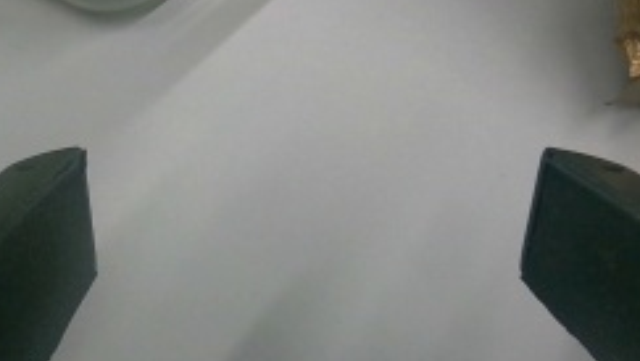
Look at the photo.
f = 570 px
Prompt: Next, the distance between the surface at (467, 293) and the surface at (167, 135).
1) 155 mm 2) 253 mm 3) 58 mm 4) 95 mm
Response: 4

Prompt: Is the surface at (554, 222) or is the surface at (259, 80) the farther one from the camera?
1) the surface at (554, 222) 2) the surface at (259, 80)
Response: 2

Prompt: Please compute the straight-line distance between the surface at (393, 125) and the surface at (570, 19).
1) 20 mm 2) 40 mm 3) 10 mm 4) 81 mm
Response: 4

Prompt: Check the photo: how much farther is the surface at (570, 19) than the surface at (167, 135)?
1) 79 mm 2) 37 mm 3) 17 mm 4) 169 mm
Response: 2

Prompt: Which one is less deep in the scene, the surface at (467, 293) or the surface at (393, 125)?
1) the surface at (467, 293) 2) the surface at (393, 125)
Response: 1

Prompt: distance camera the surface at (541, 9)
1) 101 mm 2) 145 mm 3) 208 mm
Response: 3

